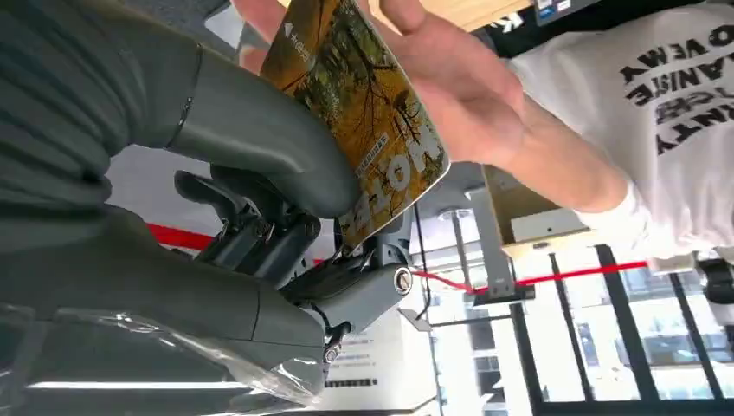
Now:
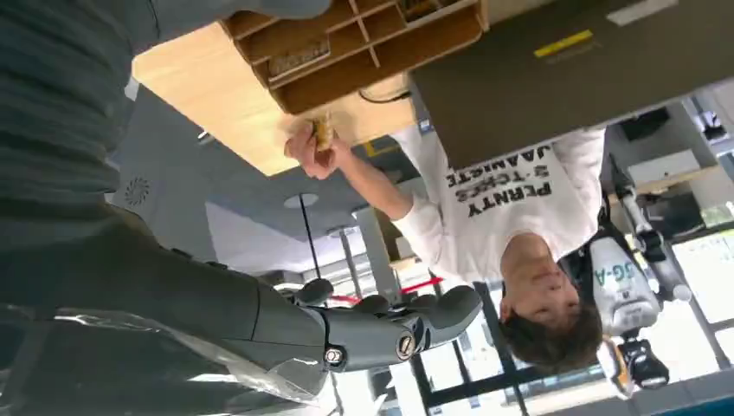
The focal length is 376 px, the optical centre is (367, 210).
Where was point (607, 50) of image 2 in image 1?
out of view
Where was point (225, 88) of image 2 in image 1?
out of view
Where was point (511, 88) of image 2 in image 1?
out of view
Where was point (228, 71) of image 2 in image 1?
out of view
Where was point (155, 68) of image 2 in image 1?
out of view
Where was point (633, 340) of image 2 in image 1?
out of view
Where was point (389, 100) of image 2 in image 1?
out of view
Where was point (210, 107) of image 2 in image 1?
out of view
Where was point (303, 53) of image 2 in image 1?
out of view
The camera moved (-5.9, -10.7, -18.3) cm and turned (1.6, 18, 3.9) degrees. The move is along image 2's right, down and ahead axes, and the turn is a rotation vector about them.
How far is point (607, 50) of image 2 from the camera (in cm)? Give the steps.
Same point in image 1: out of view, so can't triangulate
Estimated depth ≈ 41.6 cm
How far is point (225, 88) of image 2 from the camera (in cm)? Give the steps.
Same point in image 1: out of view, so can't triangulate
Estimated depth ≈ 50.4 cm
